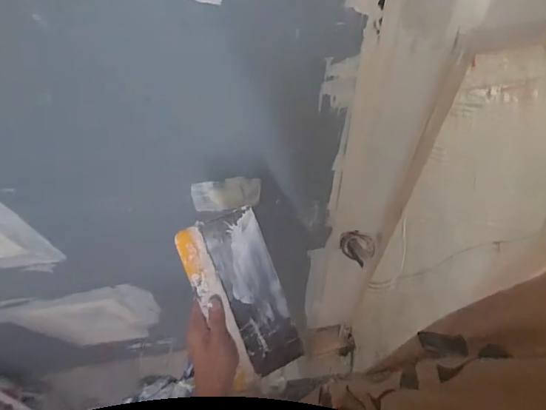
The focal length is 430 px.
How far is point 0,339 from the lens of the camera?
189.2 cm

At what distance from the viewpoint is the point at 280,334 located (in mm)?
640

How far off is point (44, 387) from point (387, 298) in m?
1.776

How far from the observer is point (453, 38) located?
2.117 ft

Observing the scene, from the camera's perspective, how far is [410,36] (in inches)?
25.03

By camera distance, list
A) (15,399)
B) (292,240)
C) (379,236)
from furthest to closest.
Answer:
(15,399)
(379,236)
(292,240)

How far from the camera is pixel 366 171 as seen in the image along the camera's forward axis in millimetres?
950

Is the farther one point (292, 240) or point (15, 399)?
point (15, 399)

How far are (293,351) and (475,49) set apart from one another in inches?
21.26

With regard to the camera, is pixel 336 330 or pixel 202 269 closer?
pixel 202 269

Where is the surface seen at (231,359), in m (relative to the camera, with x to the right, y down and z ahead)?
(-0.059, 0.219, 0.607)

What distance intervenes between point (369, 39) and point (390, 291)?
1771 mm

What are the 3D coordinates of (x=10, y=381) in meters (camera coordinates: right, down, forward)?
(-1.236, 0.832, 2.013)

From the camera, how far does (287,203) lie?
1.010 meters

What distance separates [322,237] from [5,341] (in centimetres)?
161.3

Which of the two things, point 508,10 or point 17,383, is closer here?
point 508,10

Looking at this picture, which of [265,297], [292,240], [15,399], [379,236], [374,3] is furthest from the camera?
[15,399]

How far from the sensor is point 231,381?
607 mm

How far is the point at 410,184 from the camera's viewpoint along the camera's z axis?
1012 millimetres

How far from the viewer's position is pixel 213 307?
0.599 meters

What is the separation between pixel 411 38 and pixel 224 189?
49.2 cm

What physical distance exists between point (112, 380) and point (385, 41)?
2.090 m

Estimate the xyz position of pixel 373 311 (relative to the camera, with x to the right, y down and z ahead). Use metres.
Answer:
(0.518, 0.548, 2.189)
